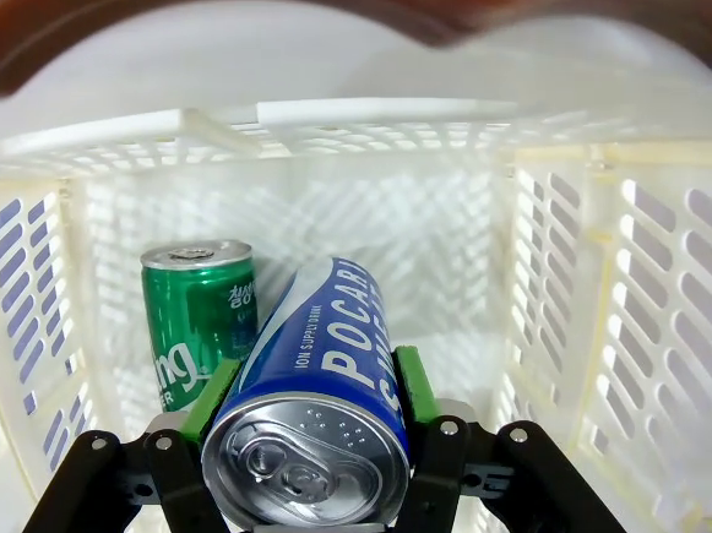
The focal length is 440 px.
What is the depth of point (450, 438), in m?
0.097
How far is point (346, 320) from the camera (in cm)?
14.2
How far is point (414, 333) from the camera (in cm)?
23.2
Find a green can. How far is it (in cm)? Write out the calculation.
Pixel: (200, 319)
Edge pixels: (150, 331), (256, 317)
Apparent span = √((256 − 150)² + (331 − 317)²) = 107 px
Physical span ≈ 4.8 cm
Depth = focal length × physical span ÷ apparent span = 440 × 4.8 ÷ 107 = 19.7 cm
